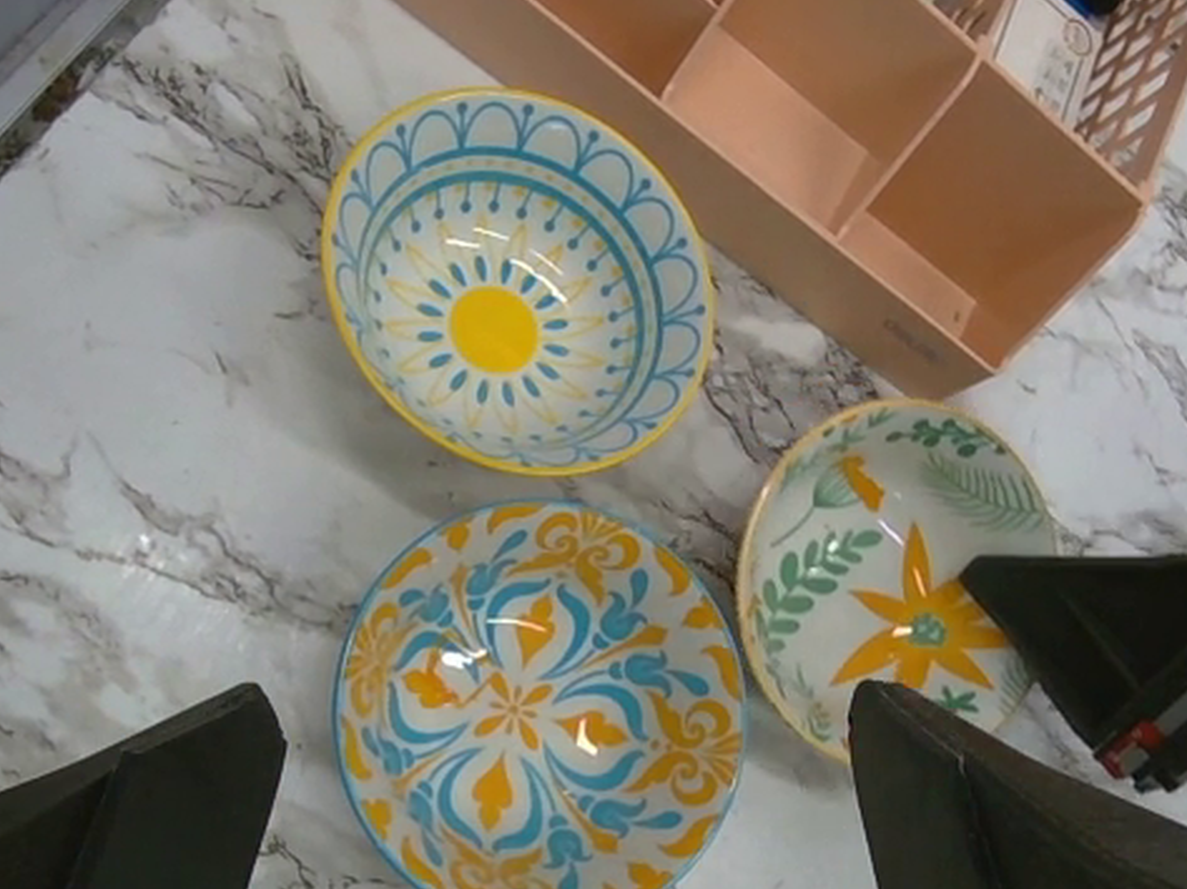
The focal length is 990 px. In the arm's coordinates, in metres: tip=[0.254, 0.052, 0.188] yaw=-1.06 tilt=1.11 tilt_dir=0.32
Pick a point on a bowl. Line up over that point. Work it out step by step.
Bowl: at (515, 267)
Where the gripper would land: (398, 744)
Offset right in the picture ≈ 0.035 m
Offset up in the picture ≈ 0.163 m
Picture right, in the arm's axes = (cos(yaw), sin(yaw)) = (cos(-1.06), sin(-1.06)) = (0.489, -0.872)
Picture up, in the arm's axes = (-sin(yaw), cos(yaw)) = (0.872, 0.489)
Move = offset right × picture right + offset up × picture up = 0.035 × (0.489, -0.872) + 0.163 × (0.872, 0.489) = (0.159, 0.049) m
Goal = tip + move = (0.254, 0.052) + (0.159, 0.049) = (0.413, 0.101) m
Length of the move = √(0.159² + 0.049²) = 0.166 m
Lined up already (within 0.02 m)? 0.166 ≥ 0.02, so no
